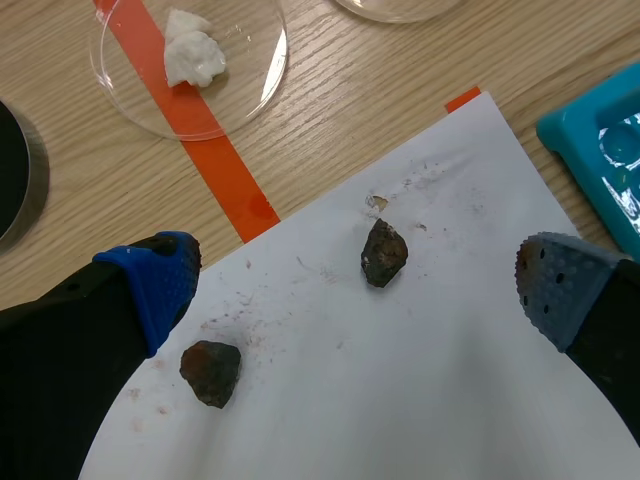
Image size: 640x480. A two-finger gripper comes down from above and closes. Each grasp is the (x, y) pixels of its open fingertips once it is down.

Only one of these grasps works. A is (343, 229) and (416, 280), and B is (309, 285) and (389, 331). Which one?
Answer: A

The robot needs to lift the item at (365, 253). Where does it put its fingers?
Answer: [[340, 231], [419, 279]]

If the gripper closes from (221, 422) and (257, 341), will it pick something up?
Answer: No

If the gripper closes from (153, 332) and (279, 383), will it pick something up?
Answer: Yes

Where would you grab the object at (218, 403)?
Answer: [[177, 326], [252, 413]]

